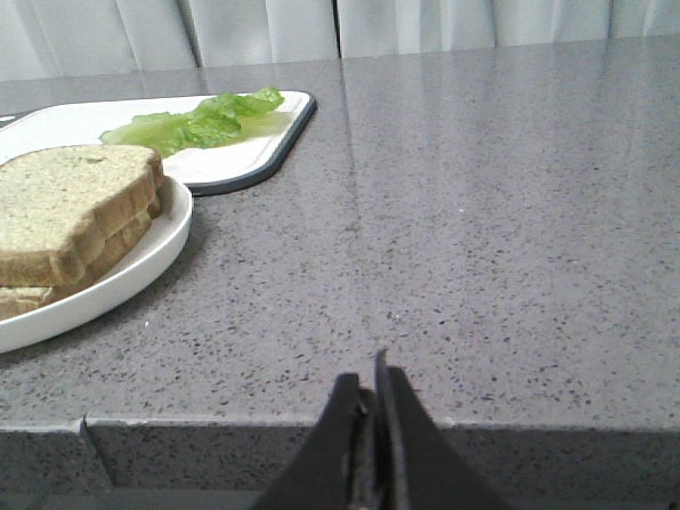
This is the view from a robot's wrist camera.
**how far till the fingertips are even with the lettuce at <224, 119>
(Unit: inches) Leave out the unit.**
14.4

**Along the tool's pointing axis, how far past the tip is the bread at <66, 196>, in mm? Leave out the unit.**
191

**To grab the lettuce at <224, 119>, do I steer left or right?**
left

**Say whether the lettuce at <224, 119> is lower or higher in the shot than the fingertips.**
higher

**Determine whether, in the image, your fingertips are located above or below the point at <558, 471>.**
above

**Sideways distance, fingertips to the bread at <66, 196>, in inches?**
left: 6.3

